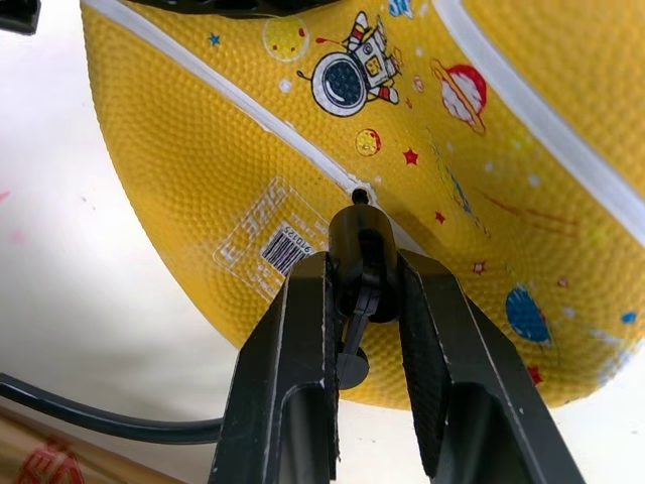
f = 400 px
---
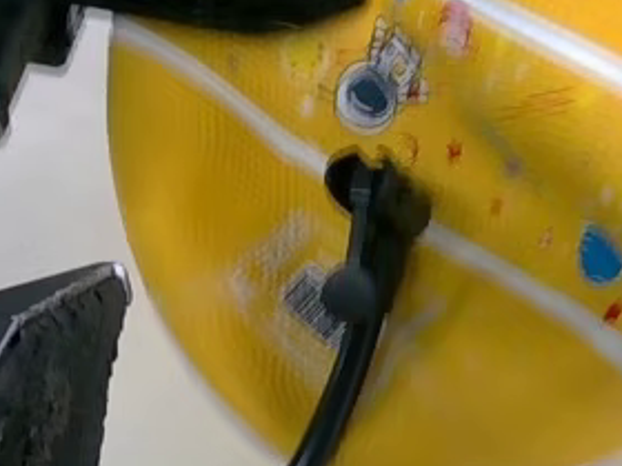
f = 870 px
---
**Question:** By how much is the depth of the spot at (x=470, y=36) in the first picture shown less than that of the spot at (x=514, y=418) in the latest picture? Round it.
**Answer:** 0.12 m

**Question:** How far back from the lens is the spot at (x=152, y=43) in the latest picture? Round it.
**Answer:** 0.22 m

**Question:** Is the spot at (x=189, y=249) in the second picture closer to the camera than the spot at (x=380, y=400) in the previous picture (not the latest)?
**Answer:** no

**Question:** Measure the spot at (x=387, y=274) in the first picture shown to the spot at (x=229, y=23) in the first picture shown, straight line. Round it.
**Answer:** 0.08 m

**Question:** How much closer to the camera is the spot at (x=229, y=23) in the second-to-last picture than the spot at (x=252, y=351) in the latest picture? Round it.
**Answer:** 0.11 m

